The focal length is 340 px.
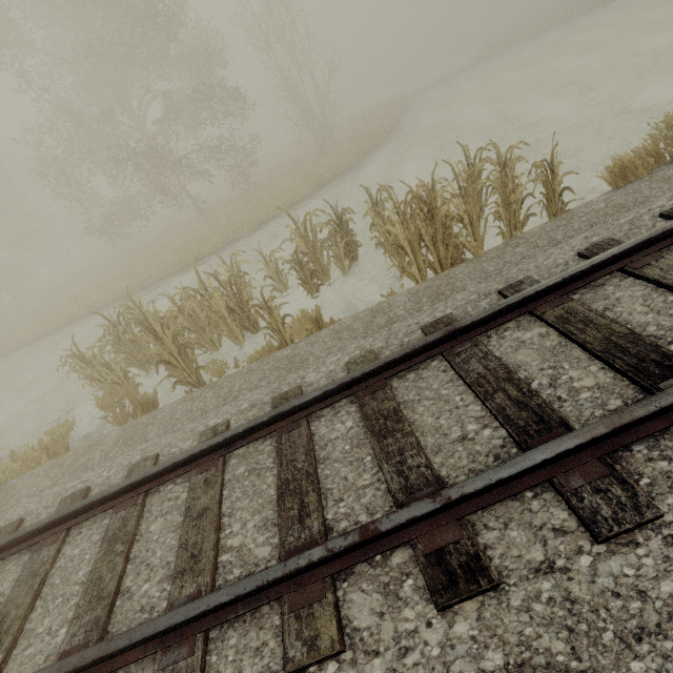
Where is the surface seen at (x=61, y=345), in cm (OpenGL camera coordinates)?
(-1150, -37, -1407)

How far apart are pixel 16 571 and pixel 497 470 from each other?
5058 mm

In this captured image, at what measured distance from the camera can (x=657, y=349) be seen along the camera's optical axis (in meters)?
2.60

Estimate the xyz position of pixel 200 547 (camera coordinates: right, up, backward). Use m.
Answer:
(-1.17, -1.81, -2.89)

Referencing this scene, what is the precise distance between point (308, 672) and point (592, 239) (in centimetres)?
497

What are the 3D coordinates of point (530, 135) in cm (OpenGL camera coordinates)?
(621, 645, -1077)

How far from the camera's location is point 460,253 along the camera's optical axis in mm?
5828

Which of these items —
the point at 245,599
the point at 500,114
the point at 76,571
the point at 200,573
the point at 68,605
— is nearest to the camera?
the point at 245,599

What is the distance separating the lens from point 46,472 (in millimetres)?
5285

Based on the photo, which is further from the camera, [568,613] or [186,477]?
[186,477]

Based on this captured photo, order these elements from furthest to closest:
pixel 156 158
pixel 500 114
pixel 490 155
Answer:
pixel 156 158
pixel 500 114
pixel 490 155

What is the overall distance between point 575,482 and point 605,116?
11.9 m

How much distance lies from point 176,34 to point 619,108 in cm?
1768

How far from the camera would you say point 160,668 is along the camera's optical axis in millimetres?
2283

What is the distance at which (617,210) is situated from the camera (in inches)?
178

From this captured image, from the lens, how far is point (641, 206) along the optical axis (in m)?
4.29

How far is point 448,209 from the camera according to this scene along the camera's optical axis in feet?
17.3

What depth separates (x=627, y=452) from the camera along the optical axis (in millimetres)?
2209

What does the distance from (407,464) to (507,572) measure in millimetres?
919

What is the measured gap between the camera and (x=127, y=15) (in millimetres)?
14719

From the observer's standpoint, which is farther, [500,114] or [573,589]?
[500,114]

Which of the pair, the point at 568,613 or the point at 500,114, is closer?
the point at 568,613
